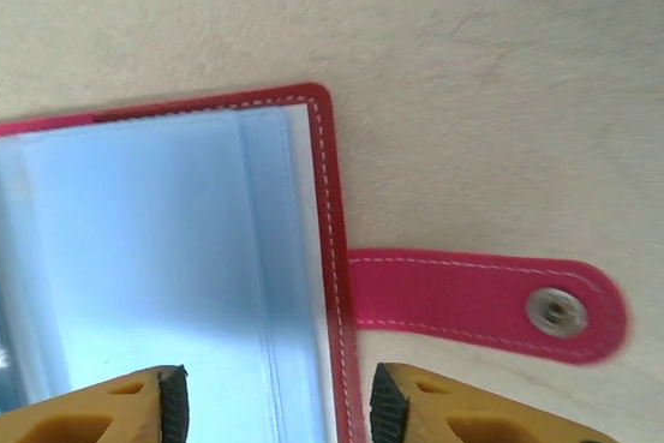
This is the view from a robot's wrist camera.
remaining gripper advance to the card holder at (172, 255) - 3.3 cm
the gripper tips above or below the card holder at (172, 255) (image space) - Below
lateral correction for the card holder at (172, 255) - Left 2.7 cm
